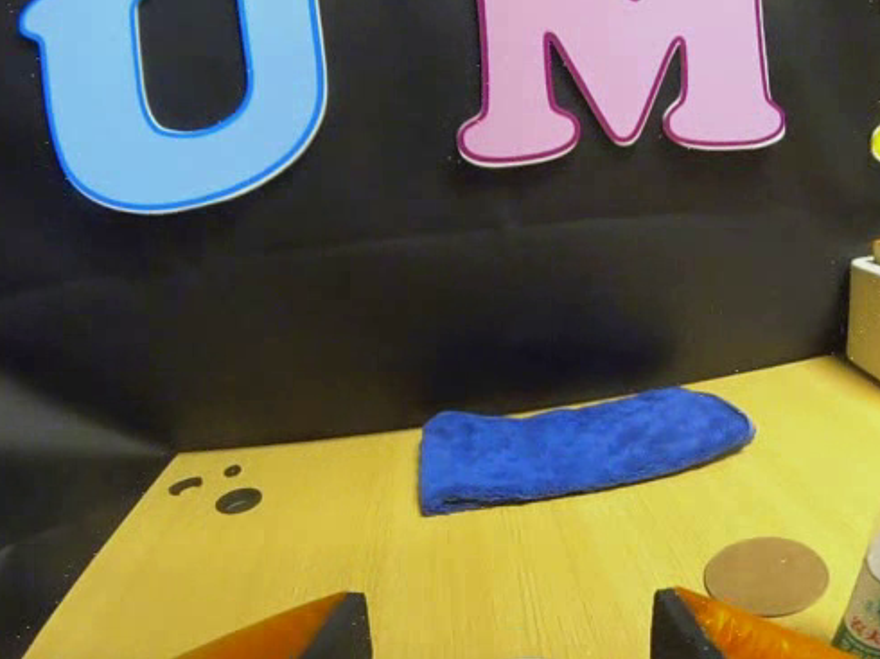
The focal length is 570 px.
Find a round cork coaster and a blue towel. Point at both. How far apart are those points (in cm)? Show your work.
Round cork coaster: at (760, 577), depth ≈ 36.4 cm
Blue towel: at (498, 460), depth ≈ 55.9 cm
Offset across the image ≈ 20.5 cm
Depth offset = 55.9 - 36.4 = 19.5 cm
Total distance = √(offset across the image² + depth offset²) = √(20.5² + 19.5²) = 28.3 cm
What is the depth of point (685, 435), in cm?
54.0
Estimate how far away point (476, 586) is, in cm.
41.3
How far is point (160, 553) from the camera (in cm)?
47.2
